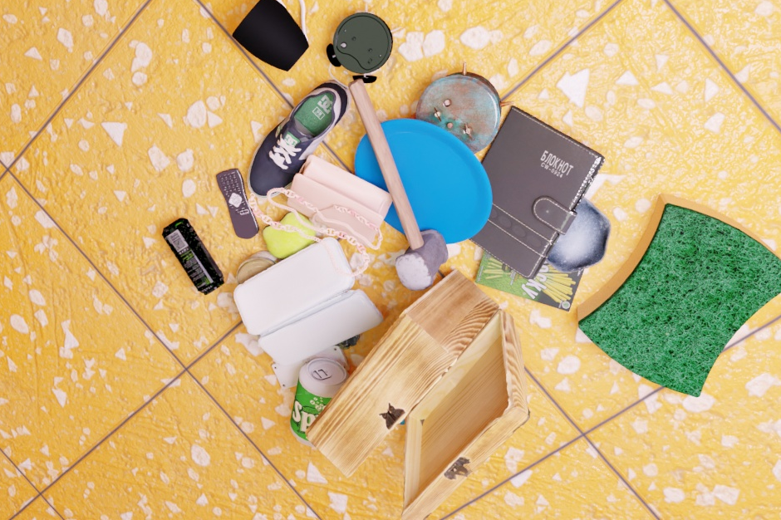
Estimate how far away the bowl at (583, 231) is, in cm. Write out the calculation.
Opposite edges: (595, 207), (557, 269)
Actual span: about 10.8 cm
Span in pixels = sqrt((595 - 557)^2 + (269 - 207)^2) = 73 px
Focal length: about 760 px
Distance from the camera = focal length * actual span / span in pixels = 760 * 10.8 / 73 = 112.4 cm
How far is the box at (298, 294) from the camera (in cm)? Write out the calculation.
Opposite edges: (246, 329), (353, 274)
Actual span: about 19.7 cm
Span in pixels = sqrt((353 - 246)^2 + (329 - 274)^2) = 120 px
Distance from the camera = focal length * actual span / span in pixels = 760 * 19.7 / 120 = 124.8 cm
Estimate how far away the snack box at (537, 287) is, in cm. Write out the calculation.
Opposite edges: (479, 263), (576, 291)
Actual span: about 15.5 cm
Span in pixels = sqrt((576 - 479)^2 + (291 - 263)^2) = 101 px
Distance from the camera = focal length * actual span / span in pixels = 760 * 15.5 / 101 = 116.6 cm
